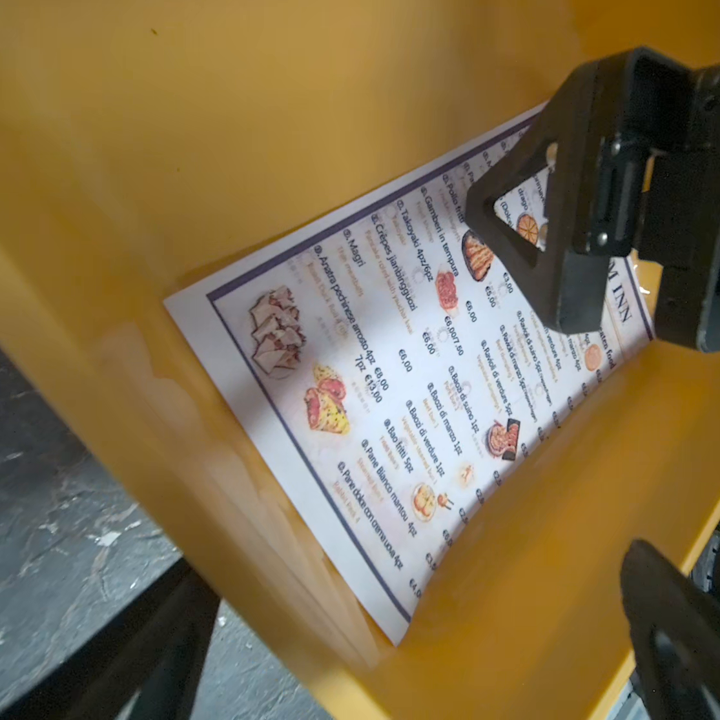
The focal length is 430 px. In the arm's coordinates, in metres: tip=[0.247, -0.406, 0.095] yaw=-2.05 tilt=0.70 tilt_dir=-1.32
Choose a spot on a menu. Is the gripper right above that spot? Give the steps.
Menu: pixel (392, 374)
Spot straight below the gripper: (309, 465)
Gap right in the image ≈ 0.034 m
Gap up in the image ≈ 0.029 m
Image right, in the arm's axes = (cos(yaw), sin(yaw)) = (cos(-2.05), sin(-2.05)) = (-0.461, -0.887)
Image up, in the arm's axes = (-sin(yaw), cos(yaw)) = (0.887, -0.461)
Move = gap right × image right + gap up × image up = 0.034 × (-0.461, -0.887) + 0.029 × (0.887, -0.461) = (0.010, -0.044) m
New position = tip + move = (0.247, -0.406) + (0.010, -0.044) = (0.257, -0.450) m
Distance to move = √(0.010² + (-0.044)²) = 0.045 m
Lined up (within 0.02 m)? 0.045 ≥ 0.02, so no
